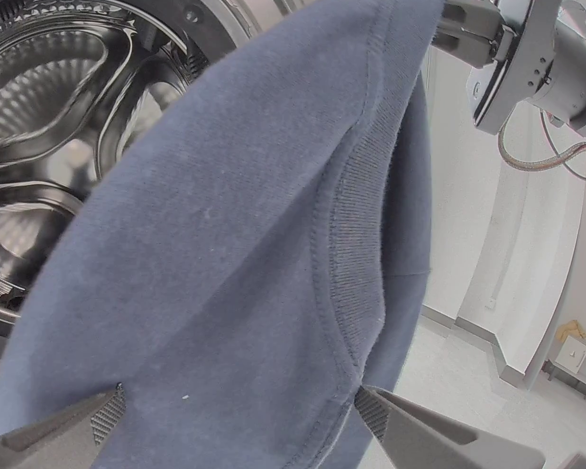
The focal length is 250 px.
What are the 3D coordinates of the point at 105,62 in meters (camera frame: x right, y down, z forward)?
(-0.280, -0.295, 0.282)

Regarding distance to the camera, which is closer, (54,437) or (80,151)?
(54,437)

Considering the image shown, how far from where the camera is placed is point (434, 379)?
0.958 metres

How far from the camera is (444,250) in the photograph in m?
2.089

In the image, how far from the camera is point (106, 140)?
0.304 m

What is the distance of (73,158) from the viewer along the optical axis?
0.270 metres

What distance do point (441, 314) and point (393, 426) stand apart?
245.3cm

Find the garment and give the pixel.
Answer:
(235,262)

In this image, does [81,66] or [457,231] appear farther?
[457,231]

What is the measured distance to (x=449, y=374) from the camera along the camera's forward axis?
1052 mm

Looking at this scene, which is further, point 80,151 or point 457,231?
point 457,231

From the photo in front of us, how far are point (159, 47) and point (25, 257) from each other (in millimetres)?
434

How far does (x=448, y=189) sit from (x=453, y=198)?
0.294ft

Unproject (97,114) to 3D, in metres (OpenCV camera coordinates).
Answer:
(-0.284, -0.197, 0.284)

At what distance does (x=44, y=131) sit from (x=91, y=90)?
0.314ft

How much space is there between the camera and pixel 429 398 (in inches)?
31.41

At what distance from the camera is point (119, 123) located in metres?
0.315

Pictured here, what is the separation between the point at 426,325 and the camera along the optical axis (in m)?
1.852
